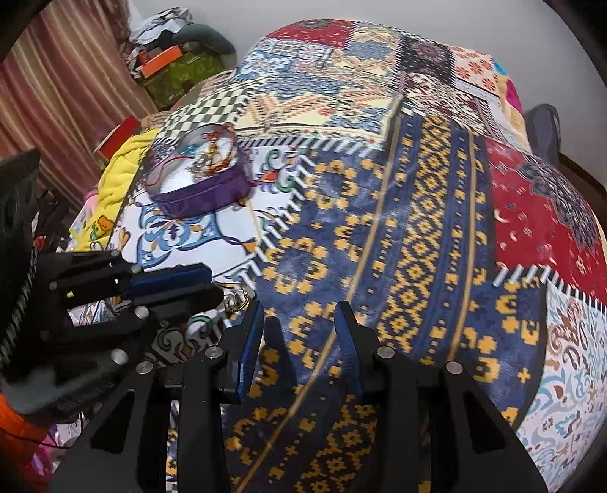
How far is the spot at (116, 223) located from the spot at (150, 225)? Use centimeters. Answer in JSON.
Answer:
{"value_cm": 8.2}
Would you say the spot at (351, 128) lies more than 7 cm from where the camera is? Answer in JSON.
Answer:
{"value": true}
What distance separates the spot at (150, 225) from the camera? Use centimeters. Answer in JSON.
Answer:
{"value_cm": 19.3}
